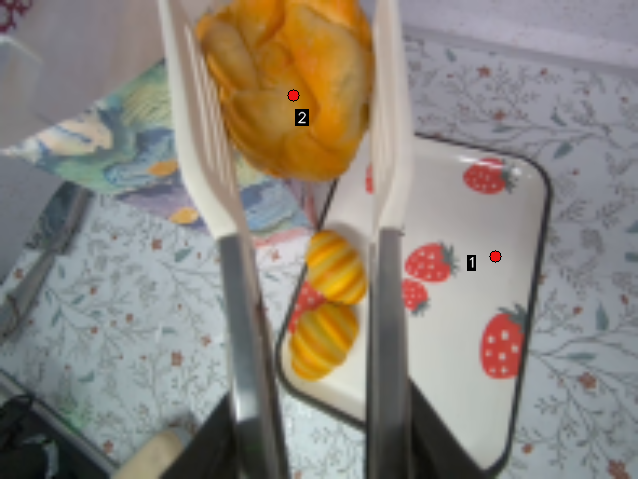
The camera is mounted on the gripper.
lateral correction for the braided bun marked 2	left
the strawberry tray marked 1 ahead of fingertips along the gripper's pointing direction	219 mm
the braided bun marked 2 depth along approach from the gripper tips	47 mm
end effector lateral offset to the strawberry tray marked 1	right by 214 mm
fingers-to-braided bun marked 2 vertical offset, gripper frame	up by 86 mm
